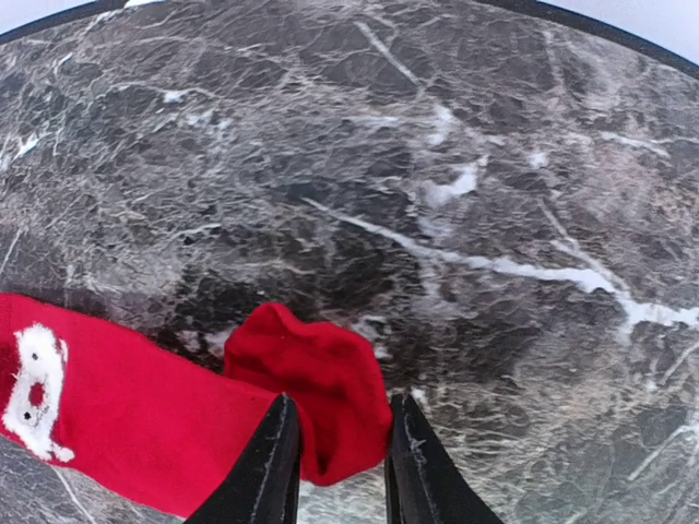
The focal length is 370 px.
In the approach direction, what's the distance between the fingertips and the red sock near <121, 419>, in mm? 15 millimeters.
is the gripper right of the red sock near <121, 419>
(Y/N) Y
